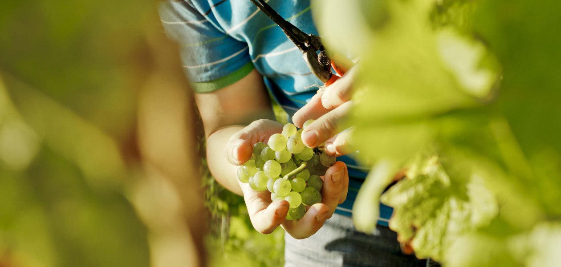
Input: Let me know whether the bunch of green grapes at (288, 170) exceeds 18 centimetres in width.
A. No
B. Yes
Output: A.
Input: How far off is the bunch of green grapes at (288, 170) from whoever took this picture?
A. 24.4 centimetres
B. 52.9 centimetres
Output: B.
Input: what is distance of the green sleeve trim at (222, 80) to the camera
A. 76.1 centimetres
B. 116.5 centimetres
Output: A.
